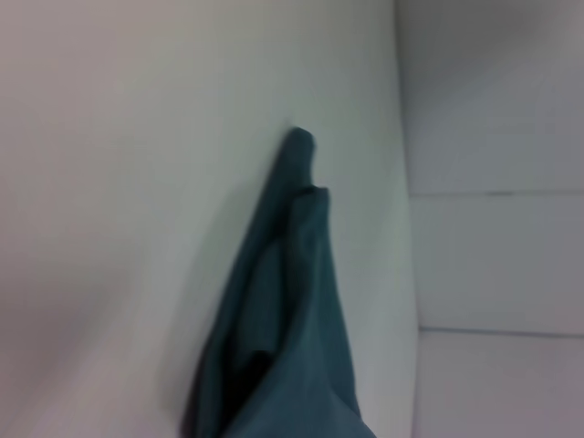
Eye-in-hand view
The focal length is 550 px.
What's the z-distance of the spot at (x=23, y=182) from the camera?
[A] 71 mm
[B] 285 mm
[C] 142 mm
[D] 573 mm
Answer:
[C] 142 mm
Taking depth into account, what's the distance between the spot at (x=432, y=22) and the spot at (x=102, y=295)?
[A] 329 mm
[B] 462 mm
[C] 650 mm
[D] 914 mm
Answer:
[D] 914 mm
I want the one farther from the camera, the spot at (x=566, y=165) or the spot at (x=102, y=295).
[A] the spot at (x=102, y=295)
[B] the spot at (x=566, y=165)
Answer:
[B] the spot at (x=566, y=165)
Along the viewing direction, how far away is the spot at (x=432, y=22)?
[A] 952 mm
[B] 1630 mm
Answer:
[A] 952 mm
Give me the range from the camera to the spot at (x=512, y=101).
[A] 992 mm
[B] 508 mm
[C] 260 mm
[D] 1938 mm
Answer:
[A] 992 mm
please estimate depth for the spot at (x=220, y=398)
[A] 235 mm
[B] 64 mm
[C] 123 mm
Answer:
[A] 235 mm
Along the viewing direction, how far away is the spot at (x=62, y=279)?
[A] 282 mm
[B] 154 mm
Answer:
[B] 154 mm
